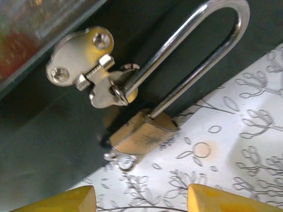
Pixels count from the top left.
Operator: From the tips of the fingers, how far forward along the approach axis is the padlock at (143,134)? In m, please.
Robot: 0.014 m
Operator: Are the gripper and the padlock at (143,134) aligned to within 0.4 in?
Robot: nope
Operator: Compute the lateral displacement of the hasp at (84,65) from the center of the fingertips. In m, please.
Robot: 0.019 m to the left
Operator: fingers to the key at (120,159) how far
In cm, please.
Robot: 4.0 cm
